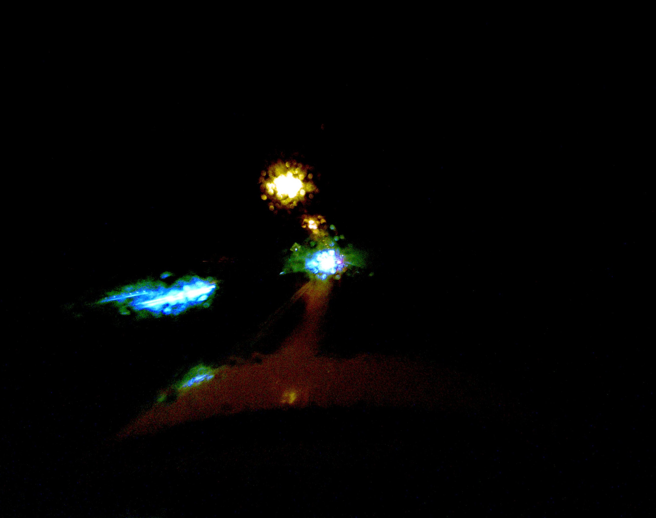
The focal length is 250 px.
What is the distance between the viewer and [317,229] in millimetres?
27614

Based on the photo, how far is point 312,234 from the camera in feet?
120

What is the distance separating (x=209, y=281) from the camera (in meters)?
5.87

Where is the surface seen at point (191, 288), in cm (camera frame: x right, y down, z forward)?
(-325, 71, 565)

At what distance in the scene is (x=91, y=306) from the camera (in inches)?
265

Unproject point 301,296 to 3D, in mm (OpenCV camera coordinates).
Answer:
(-1291, 1575, 10072)

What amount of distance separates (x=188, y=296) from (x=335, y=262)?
32.0 metres

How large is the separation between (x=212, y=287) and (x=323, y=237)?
3289 centimetres

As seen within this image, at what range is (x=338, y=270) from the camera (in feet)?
122

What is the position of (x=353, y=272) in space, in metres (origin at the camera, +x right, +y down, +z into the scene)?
(2.21, 1.58, 26.09)

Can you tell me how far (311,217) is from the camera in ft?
69.0

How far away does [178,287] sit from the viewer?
554 cm

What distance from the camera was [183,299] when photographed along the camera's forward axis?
18.2 feet

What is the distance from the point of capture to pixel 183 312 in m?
5.53
